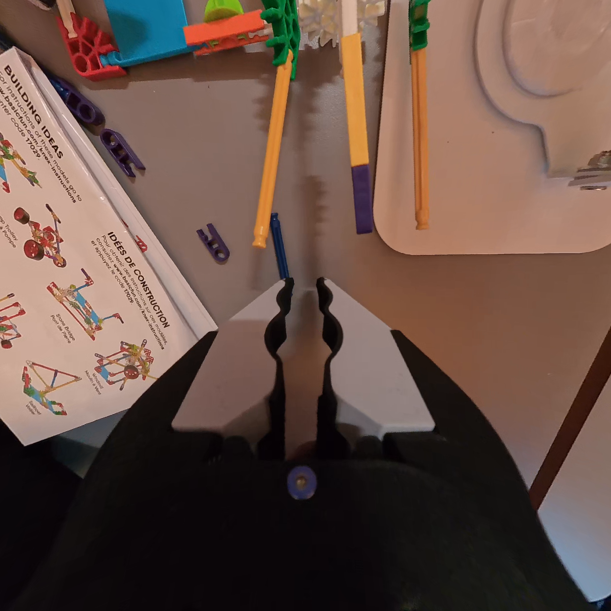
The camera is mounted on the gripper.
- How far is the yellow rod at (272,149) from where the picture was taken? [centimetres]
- Around 10.9 cm.
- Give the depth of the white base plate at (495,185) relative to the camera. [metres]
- Around 0.154 m.
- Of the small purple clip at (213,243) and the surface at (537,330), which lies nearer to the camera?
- The small purple clip at (213,243).
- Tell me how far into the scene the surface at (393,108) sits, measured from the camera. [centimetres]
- Around 13.9 cm.
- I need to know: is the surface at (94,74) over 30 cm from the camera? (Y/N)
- N.
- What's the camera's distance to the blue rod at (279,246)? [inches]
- Around 6.4 in.
